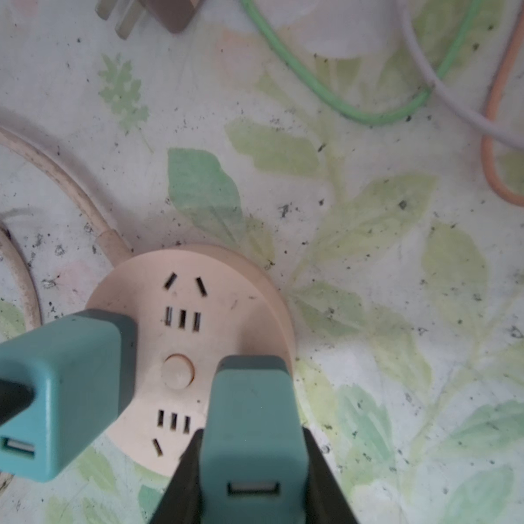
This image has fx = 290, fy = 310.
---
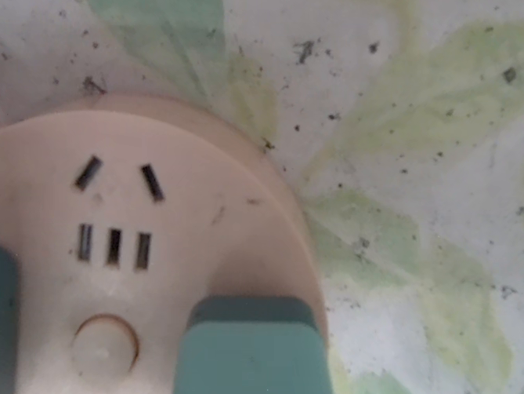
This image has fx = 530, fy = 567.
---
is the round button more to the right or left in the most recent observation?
Left
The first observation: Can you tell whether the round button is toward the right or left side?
Left
